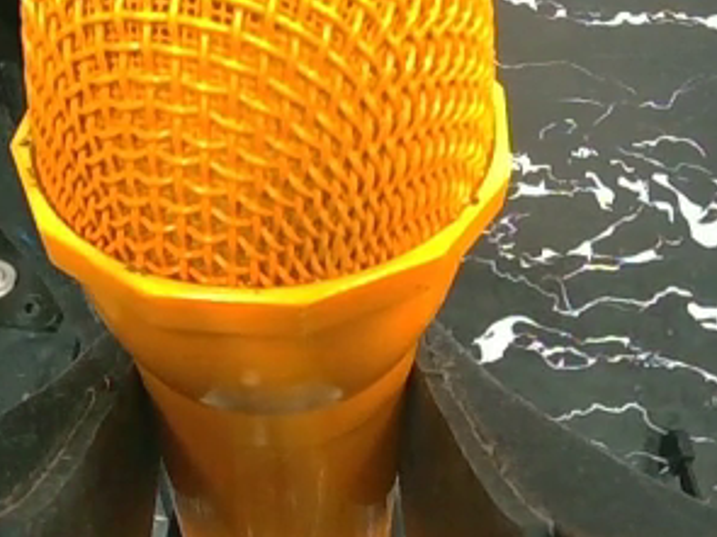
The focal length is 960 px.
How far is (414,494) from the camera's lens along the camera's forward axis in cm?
12.1

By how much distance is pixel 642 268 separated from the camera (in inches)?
20.46

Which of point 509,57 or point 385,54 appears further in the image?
point 509,57

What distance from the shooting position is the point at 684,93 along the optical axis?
1.813 ft

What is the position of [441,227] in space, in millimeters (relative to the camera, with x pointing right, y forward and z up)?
(8, 89, 4)

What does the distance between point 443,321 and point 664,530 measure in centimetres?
43.2

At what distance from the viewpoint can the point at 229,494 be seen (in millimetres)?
118

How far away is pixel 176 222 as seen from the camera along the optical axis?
0.082 m

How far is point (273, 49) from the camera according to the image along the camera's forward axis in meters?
0.075

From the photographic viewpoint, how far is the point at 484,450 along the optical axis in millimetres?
93

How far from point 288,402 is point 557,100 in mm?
473

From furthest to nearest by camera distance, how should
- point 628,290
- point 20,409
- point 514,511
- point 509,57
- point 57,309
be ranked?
point 509,57 > point 628,290 > point 57,309 > point 20,409 > point 514,511

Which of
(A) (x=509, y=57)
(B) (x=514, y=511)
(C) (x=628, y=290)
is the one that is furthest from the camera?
(A) (x=509, y=57)

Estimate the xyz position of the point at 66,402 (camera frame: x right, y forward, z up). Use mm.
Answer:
(-32, 103, -14)

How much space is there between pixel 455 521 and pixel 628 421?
0.423 m

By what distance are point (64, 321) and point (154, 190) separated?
427 millimetres

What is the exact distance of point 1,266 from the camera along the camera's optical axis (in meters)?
0.485

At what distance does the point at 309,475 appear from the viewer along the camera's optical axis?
0.114 metres

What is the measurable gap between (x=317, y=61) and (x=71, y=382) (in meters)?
0.054

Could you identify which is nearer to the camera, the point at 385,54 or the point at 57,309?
the point at 385,54

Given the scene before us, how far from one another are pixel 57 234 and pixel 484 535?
0.151 ft

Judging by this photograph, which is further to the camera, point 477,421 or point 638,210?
point 638,210

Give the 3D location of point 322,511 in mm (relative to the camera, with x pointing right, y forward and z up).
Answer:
(-5, 122, -30)
